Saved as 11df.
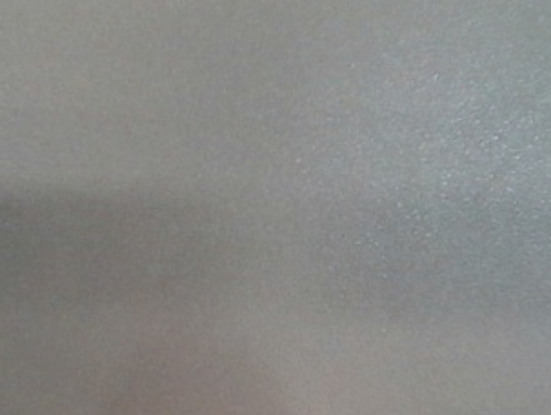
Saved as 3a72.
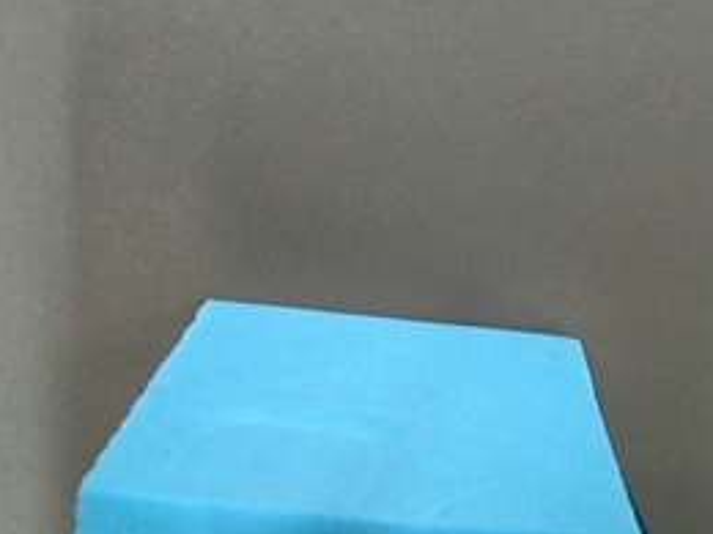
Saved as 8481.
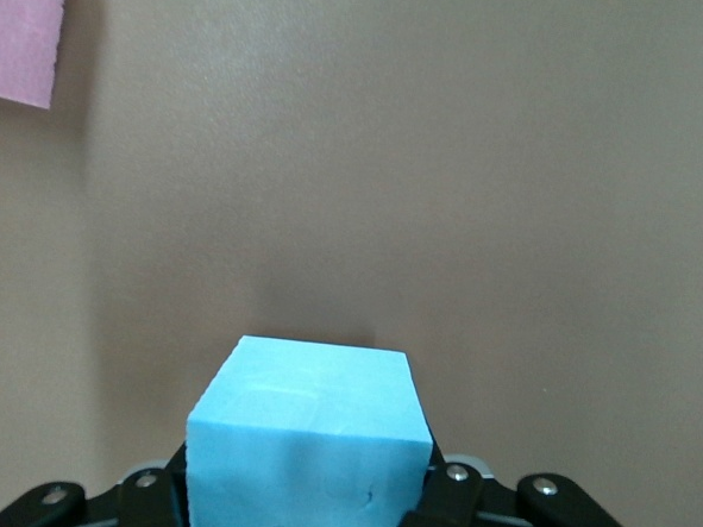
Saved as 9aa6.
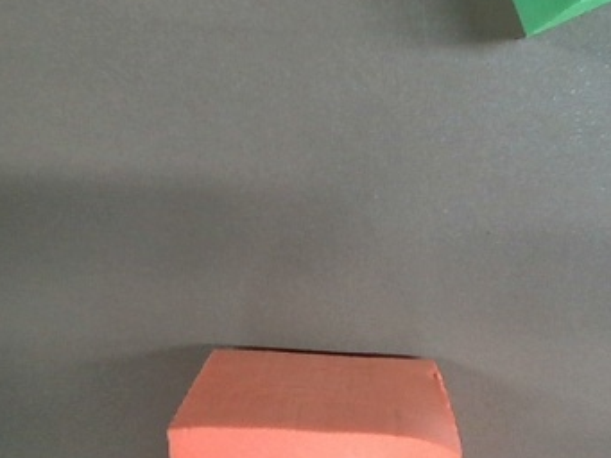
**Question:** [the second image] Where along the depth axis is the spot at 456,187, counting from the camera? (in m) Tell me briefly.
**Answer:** Its depth is about 0.166 m.

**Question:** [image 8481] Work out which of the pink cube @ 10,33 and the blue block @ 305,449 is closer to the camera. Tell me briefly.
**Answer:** The closer one is the blue block.

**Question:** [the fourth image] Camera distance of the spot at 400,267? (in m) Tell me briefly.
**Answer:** Depth: 0.201 m.

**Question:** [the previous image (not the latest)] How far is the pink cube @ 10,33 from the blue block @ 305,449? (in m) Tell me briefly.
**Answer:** ~0.149 m

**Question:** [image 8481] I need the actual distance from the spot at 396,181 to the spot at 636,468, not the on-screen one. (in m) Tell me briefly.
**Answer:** Looks like 0.153 m.

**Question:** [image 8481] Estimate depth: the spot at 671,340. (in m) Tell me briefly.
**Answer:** I'd estimate 0.180 m.

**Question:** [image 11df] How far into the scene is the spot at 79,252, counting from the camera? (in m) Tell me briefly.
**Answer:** It's about 0.176 m away.

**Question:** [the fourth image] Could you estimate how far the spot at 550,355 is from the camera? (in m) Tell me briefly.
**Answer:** It's 0.200 m away.

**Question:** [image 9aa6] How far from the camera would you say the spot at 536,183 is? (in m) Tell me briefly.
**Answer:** Estimated at 0.195 m.

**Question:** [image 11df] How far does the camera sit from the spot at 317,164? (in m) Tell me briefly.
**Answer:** Depth: 0.180 m.

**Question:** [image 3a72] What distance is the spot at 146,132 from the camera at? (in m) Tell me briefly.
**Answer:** Around 0.168 m.

